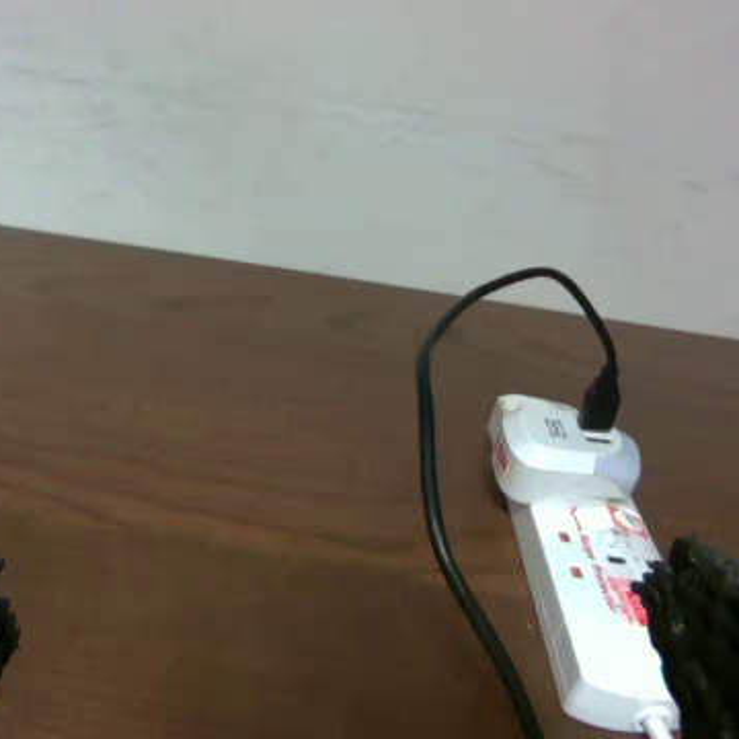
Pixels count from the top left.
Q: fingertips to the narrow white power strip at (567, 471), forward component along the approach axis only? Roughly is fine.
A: Approx. 0.22 m.
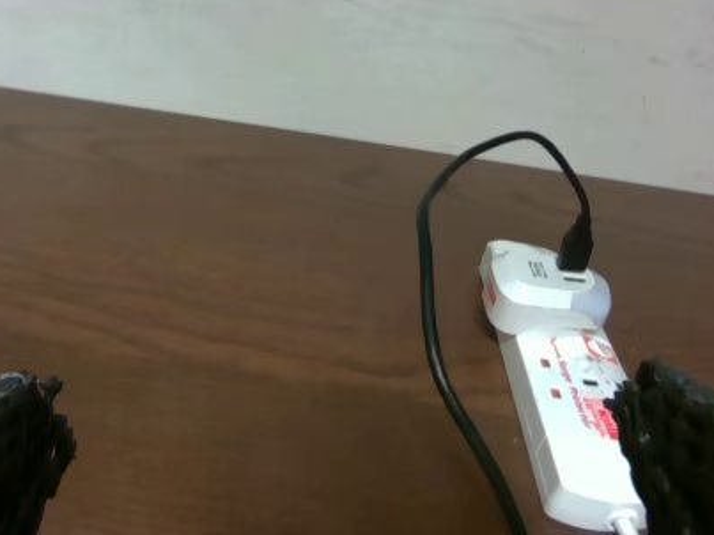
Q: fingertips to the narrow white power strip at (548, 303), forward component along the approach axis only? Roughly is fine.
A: Approx. 0.22 m.
